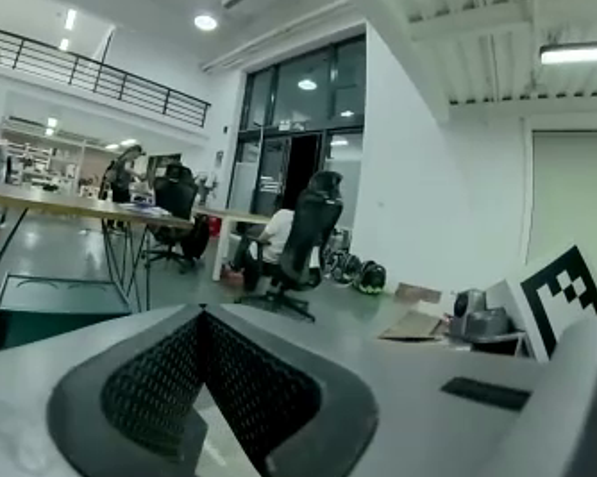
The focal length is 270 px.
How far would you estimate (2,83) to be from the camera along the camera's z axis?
2487mm

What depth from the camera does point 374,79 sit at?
412.1 centimetres

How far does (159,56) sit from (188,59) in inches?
33.91

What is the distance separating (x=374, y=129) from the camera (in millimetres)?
4224

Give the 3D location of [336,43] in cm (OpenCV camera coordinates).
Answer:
(105.6, -387.0, 486.7)

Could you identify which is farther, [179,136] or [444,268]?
[179,136]

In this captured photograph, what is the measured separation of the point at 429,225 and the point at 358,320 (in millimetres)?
1881

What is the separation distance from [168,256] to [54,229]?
72.18 inches

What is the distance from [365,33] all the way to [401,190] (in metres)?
3.108

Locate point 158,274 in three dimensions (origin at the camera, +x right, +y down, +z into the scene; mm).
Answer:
(-1373, 416, 2520)

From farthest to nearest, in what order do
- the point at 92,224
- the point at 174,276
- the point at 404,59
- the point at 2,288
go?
the point at 92,224, the point at 174,276, the point at 404,59, the point at 2,288

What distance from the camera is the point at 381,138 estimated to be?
418.0 cm

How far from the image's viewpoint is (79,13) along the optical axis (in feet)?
11.899

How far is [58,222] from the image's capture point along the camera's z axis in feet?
10.284

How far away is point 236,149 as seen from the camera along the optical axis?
641.9 cm

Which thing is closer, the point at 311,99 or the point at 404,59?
the point at 404,59

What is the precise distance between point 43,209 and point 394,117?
4.499m

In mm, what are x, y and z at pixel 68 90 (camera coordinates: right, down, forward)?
(-4498, -2920, 3543)

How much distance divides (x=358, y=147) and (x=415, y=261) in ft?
7.004

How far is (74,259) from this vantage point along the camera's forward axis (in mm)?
2146

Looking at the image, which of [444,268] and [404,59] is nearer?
[404,59]

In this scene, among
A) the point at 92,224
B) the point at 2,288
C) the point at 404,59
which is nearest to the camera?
the point at 2,288

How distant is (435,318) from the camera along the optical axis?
3427 millimetres
